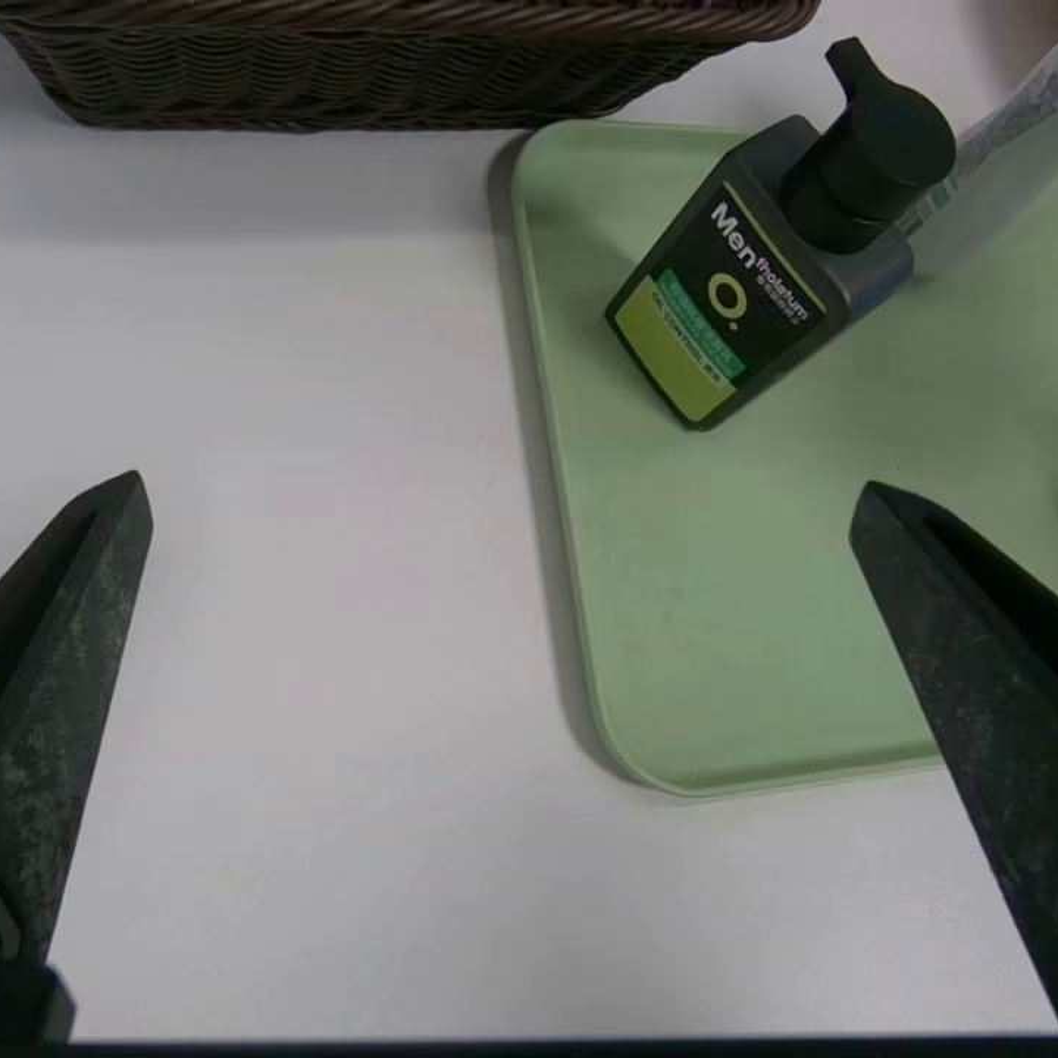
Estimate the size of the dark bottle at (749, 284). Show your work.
Physical size ≈ 13.4 cm
Endpoints: (653, 384), (929, 101)
Size in the image = sqrt((929 - 653)^2 + (384 - 101)^2) = 395 px
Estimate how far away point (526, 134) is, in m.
0.395
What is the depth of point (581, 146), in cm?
39.2
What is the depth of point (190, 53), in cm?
30.3
